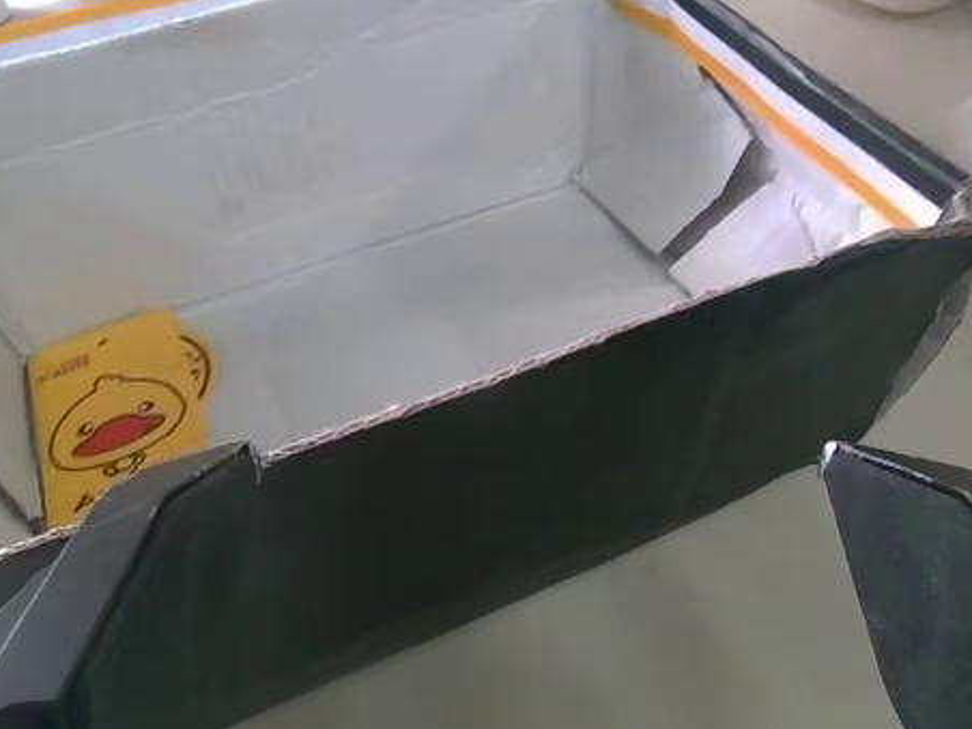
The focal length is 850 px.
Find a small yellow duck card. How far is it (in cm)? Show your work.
Location: (119, 409)
Endpoints: (35, 444), (215, 372)
Apparent size = sqrt((215 - 35)**2 + (444 - 372)**2) = 194 px
Physical size ~ 4.8 cm
Depth = focal length * physical size / apparent size = 850 * 4.8 / 194 = 21.0 cm
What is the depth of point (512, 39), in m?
0.239
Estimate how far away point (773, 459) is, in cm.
18.3
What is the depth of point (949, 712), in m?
0.077
